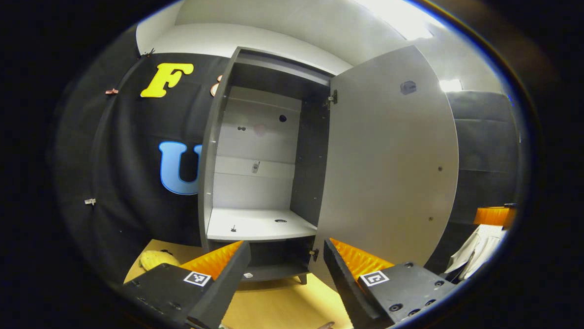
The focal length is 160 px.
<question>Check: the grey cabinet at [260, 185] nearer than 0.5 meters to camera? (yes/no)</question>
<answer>no</answer>
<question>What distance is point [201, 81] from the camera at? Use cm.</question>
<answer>71.1 centimeters</answer>
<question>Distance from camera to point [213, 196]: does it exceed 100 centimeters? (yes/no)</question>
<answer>no</answer>
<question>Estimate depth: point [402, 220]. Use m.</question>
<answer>0.238 meters</answer>
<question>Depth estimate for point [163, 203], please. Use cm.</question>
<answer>61.0 centimeters</answer>
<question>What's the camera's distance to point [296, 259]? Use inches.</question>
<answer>21.7 inches</answer>
